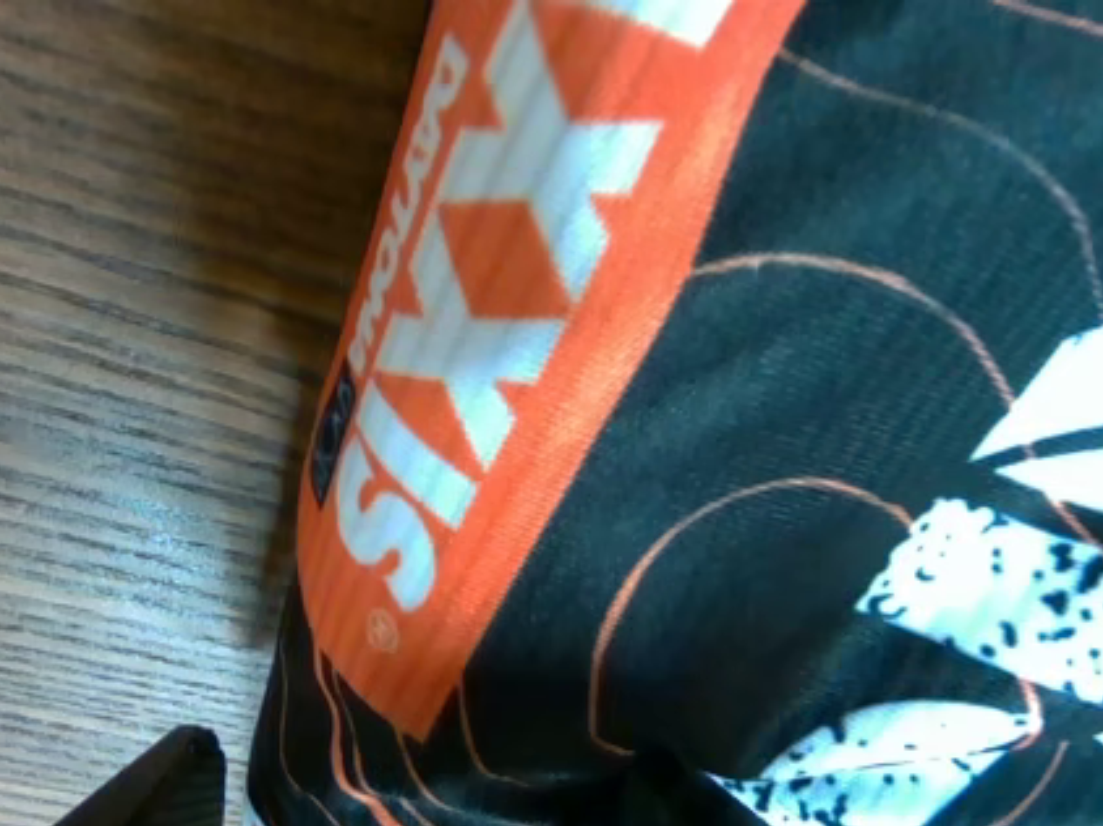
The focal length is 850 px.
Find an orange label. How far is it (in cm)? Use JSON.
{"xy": [584, 95], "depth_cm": 5.5}
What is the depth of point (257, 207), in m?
0.079
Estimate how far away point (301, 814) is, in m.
0.093
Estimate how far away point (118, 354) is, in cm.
8.6
